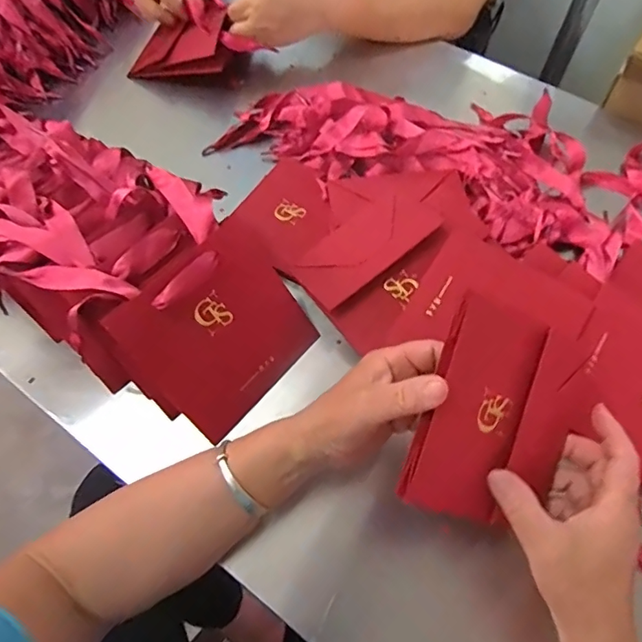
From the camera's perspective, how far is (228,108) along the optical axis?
2.471ft

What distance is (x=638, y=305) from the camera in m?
0.486

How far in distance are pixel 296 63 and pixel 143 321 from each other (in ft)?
1.610

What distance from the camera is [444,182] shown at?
20.82 inches

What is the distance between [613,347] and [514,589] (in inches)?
8.87

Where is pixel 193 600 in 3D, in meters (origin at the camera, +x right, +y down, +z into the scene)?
(-0.191, 0.419, 0.756)

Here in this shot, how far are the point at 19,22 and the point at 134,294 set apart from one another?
505mm

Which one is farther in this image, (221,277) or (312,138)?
(312,138)

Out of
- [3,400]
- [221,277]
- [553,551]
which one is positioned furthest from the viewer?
[3,400]

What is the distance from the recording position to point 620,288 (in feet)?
1.645

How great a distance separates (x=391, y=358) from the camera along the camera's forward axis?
353 mm

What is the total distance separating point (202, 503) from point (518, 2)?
148.2cm

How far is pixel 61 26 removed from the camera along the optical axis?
665mm

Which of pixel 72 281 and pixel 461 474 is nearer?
pixel 461 474

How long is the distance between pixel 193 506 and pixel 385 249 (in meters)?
0.270

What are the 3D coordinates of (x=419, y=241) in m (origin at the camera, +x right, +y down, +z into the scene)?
(0.091, -0.074, 0.466)

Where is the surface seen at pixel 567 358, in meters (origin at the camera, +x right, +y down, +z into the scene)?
(0.203, 0.031, 0.415)

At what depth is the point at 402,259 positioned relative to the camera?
1.547ft

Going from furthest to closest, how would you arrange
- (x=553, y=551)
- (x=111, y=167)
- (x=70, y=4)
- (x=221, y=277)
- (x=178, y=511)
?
(x=70, y=4), (x=111, y=167), (x=221, y=277), (x=178, y=511), (x=553, y=551)

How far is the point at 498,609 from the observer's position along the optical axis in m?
0.449

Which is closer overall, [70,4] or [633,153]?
[633,153]

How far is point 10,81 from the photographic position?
0.634 metres

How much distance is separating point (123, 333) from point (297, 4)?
510 millimetres
